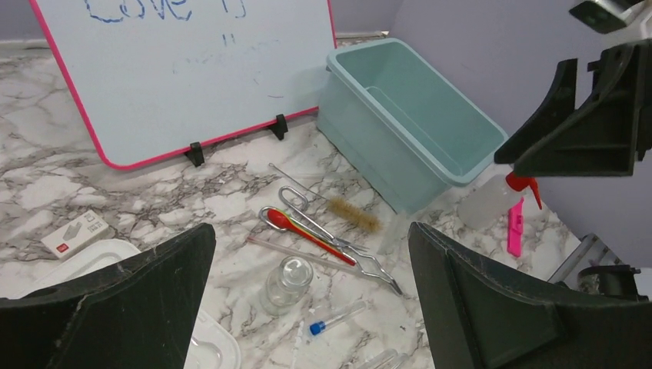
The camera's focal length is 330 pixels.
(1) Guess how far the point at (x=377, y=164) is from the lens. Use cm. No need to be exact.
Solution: 55
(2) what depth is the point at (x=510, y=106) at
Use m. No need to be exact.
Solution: 0.79
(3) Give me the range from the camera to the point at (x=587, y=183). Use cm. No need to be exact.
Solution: 72
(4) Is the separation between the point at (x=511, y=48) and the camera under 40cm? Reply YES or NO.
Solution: NO
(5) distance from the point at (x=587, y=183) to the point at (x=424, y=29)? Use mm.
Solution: 553
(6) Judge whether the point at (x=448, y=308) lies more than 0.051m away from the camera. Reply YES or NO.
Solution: YES
